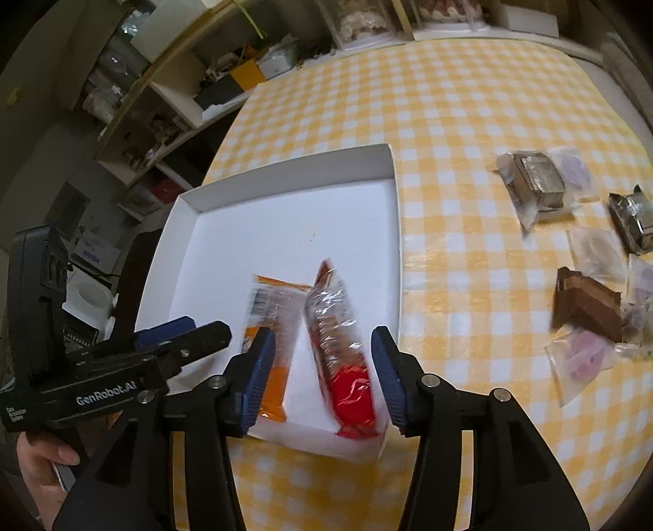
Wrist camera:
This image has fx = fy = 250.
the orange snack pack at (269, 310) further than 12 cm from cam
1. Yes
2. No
1
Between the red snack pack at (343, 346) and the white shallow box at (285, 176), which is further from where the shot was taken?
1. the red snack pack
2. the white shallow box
2
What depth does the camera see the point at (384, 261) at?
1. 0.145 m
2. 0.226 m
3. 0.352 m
2
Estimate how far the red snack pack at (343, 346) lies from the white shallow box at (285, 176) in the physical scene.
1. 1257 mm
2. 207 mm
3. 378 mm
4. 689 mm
2
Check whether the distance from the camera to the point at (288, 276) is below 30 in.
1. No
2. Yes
2
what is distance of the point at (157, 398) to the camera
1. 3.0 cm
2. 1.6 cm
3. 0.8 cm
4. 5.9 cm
4
